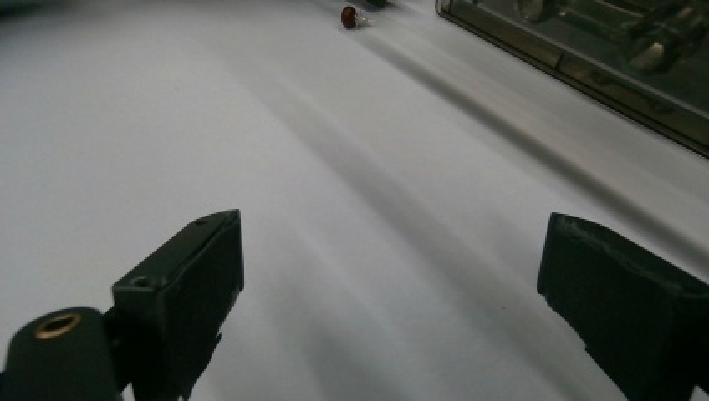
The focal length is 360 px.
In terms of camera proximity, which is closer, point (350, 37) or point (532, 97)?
point (532, 97)

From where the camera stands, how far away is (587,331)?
7.8 centimetres

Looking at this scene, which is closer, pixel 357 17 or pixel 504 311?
pixel 504 311

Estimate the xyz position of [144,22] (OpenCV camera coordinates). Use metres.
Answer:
(-0.139, -0.118, 0.238)

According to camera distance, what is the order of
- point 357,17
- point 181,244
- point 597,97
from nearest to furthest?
point 181,244
point 597,97
point 357,17

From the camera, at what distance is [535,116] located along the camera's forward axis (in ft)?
0.56

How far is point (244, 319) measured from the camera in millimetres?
125

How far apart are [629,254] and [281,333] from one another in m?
0.10

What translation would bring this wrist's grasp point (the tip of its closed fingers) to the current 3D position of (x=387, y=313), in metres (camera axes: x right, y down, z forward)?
(0.002, 0.032, 0.011)

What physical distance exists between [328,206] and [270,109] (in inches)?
2.65

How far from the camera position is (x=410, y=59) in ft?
0.65

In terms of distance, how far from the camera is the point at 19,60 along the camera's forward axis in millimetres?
222

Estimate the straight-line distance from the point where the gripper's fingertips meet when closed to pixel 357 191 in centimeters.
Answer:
4.1

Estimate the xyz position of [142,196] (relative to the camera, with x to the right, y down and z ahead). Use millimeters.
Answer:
(-92, -2, 158)

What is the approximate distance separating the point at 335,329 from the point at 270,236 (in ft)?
0.15

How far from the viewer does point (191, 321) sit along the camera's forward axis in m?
0.07

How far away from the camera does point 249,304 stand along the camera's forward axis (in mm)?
128

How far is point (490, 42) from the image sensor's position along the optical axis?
0.661ft

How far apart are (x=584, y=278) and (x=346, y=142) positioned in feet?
0.37

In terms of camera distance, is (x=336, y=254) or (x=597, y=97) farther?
(x=597, y=97)

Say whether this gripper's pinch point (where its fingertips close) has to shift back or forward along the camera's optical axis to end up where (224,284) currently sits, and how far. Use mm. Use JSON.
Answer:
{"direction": "back", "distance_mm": 33}

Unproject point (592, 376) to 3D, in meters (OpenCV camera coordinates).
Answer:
(0.072, 0.053, 0.109)

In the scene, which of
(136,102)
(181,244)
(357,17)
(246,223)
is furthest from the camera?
(357,17)

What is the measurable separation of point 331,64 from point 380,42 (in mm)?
32

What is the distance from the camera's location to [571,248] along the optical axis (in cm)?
8.2

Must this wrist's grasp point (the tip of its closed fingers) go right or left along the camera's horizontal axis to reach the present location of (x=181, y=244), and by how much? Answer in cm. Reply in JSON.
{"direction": "left", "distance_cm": 4.3}

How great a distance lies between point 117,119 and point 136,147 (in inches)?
1.06
